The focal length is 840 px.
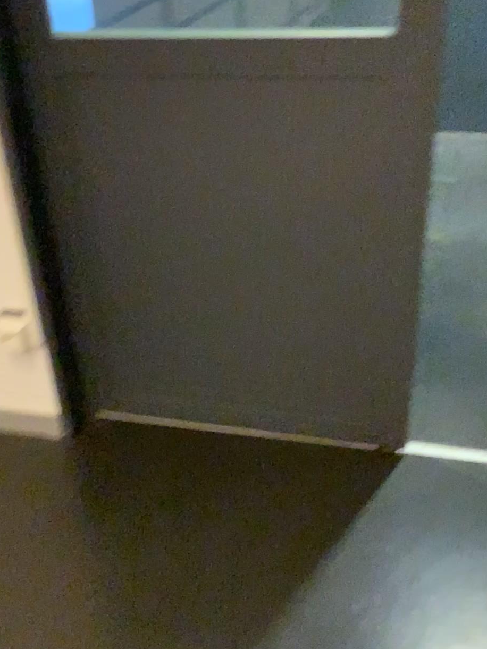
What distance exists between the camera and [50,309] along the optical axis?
2127mm

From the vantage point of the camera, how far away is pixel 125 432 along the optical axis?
2293 mm

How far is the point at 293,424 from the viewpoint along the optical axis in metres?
2.25

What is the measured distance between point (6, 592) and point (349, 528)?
79 centimetres

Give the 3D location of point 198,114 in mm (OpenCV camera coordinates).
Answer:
(-101, -463, 1852)

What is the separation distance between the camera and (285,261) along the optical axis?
2001mm

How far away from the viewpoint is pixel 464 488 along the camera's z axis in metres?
2.07

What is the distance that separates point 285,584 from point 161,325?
2.40 feet

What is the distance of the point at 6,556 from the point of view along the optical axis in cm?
194

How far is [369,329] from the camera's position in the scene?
2.04 metres

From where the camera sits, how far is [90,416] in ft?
7.70

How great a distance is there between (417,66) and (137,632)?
4.22 feet

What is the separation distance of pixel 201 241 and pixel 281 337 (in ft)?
1.04

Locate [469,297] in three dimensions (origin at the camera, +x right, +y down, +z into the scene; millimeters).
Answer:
(739, -89, 2805)

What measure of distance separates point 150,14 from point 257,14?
233mm

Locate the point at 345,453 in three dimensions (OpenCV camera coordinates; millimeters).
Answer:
(263, 333, 2198)

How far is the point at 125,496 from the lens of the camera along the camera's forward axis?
209 centimetres
